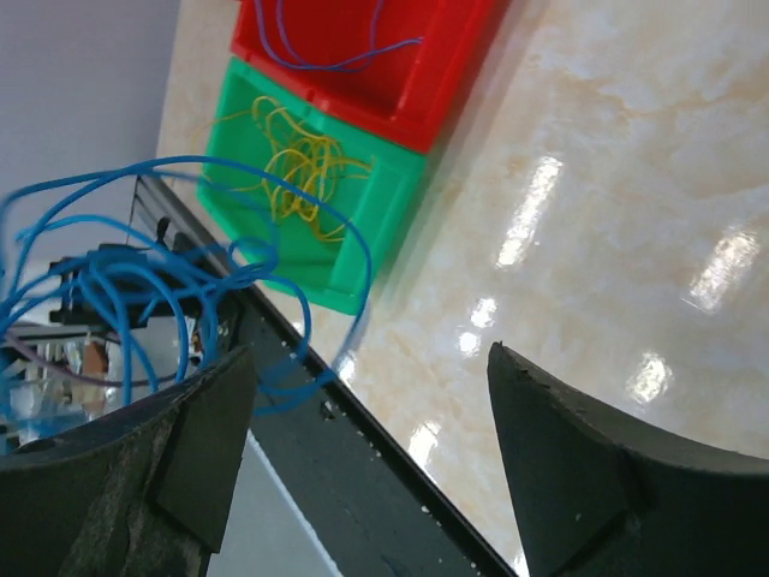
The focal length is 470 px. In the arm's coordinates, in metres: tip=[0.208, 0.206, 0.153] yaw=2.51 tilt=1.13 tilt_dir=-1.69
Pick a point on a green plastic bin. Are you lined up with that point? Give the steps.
Green plastic bin: pixel (327, 269)
Where the gripper would land if it went straight down: (569, 337)
Gap right in the picture: about -0.170 m
Gap up in the picture: about 0.043 m
Picture right, in the arm's axes = (cos(yaw), sin(yaw)) = (cos(2.51), sin(2.51)) = (-0.807, 0.590)
Picture up, in the arm's axes = (-sin(yaw), cos(yaw)) = (-0.590, -0.807)
Move = gap right * picture right + gap up * picture up = -0.170 * (-0.807, 0.590) + 0.043 * (-0.590, -0.807) = (0.112, -0.135) m
Goal = tip + move = (0.208, 0.206) + (0.112, -0.135) = (0.320, 0.071) m
Distance to move = sqrt(0.112^2 + (-0.135)^2) = 0.175 m
Lined up (within 0.02 m)? 0.175 >= 0.02, so no
